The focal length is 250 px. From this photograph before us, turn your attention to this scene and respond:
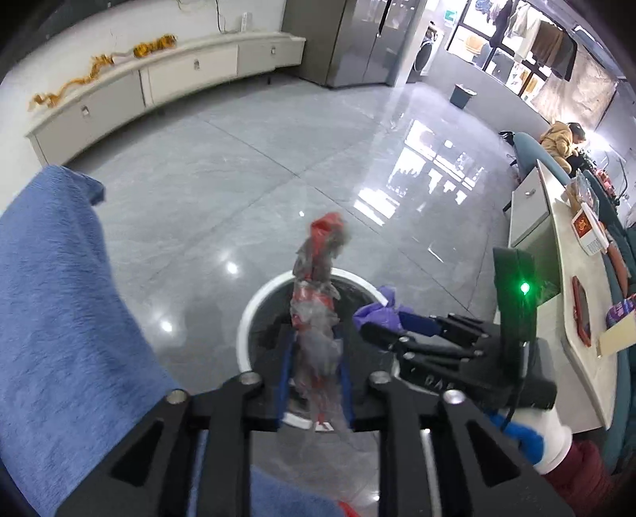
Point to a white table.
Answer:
(572, 286)

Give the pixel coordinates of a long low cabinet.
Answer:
[159,80]

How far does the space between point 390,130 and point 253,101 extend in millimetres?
822

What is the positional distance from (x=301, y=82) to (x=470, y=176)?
4.407 feet

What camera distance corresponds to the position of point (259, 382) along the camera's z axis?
0.075 metres

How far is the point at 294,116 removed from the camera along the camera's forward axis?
111.0 centimetres

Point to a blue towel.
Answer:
(60, 302)

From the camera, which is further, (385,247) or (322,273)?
(385,247)

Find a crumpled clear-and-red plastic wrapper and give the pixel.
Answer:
(318, 302)

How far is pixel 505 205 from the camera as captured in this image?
42.87 inches

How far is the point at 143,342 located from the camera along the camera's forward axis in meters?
0.180

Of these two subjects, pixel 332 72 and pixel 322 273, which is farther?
pixel 332 72

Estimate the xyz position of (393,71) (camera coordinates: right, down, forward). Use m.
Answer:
(0.763, -1.888, 1.699)

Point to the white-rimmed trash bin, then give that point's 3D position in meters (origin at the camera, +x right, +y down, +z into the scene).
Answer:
(249, 314), at (-0.090, 0.064, 0.323)

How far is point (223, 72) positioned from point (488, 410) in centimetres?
164.3

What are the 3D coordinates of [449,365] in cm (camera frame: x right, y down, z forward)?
(9.3, 6.7, 14.0)

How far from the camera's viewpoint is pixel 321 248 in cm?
12.4

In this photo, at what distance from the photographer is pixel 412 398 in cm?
6.5

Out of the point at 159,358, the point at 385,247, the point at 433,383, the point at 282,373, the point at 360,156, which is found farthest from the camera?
the point at 360,156

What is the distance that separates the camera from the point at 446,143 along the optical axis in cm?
136.5

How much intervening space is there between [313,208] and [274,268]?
0.260 meters

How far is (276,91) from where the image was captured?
127.4cm
